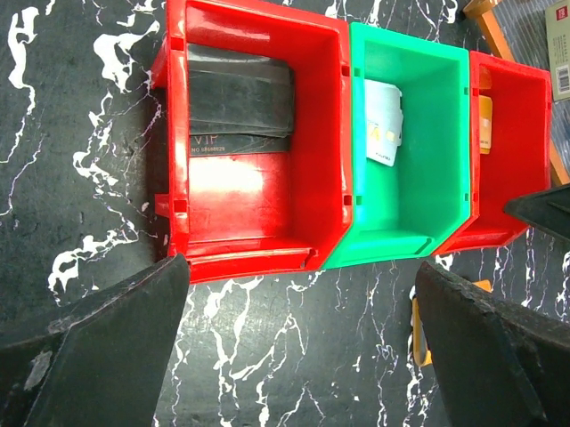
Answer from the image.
Tell me the distance between pixel 295,170 and pixel 516,280. (Unit: inches) Format: JSON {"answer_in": 14}
What depth does the camera see pixel 134,303 at in inches? Format: JSON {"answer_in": 4}
Which sits closer to the camera, pixel 516,280 or pixel 295,170, in this frame? Format: JSON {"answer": "pixel 295,170"}
pixel 225,360 vs pixel 487,357, which is further away
Format: JSON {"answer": "pixel 225,360"}
depth from camera for pixel 194,124
(Unit: inches) Format: JSON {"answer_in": 11}
What's the depth of pixel 7,314 in this frame in inches? Format: JSON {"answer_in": 10}
How far is pixel 7,314 located from pixel 225,360 in inches? Format: JSON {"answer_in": 6}
